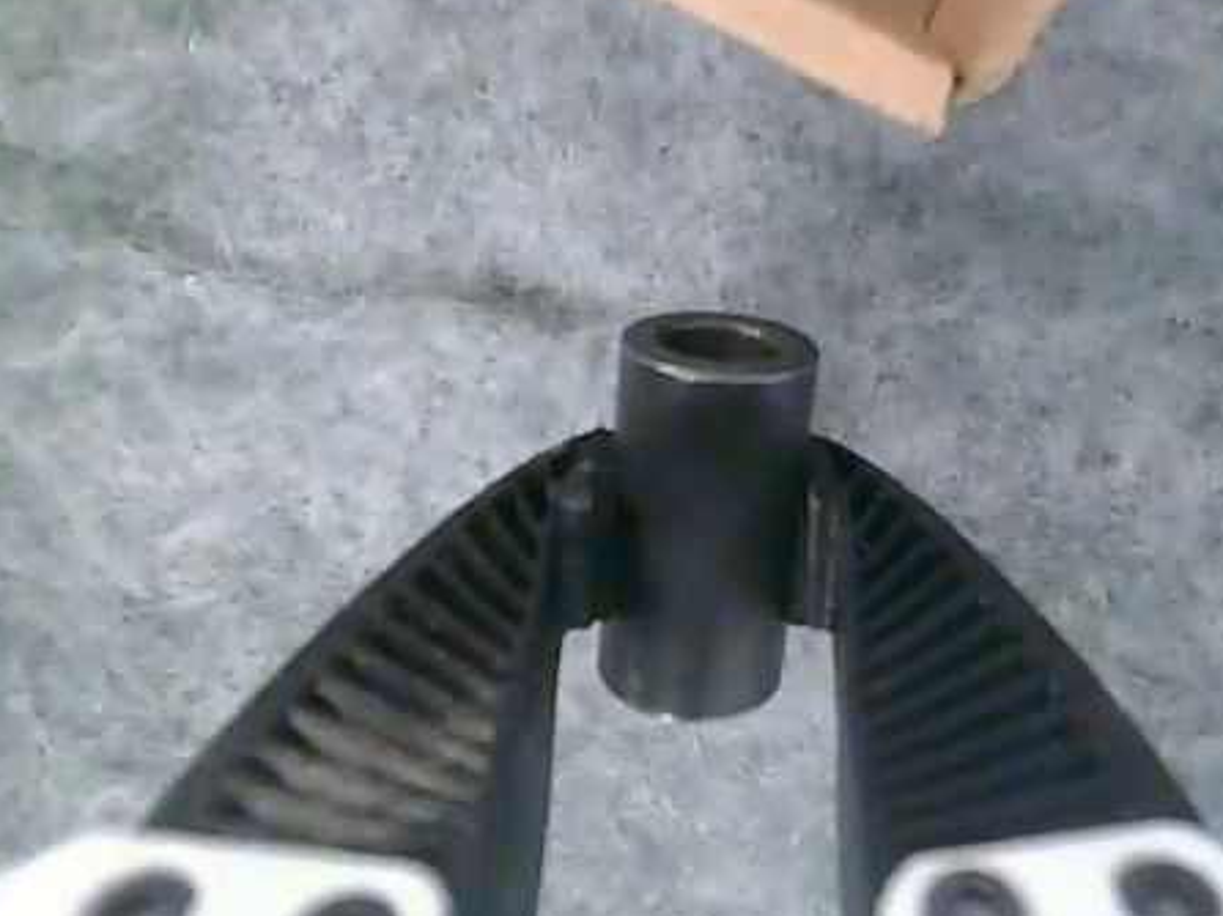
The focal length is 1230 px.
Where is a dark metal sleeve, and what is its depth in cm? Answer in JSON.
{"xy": [714, 385], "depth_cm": 11.6}
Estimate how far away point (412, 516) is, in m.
0.159
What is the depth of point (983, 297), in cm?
15.3
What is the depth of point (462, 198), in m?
0.153
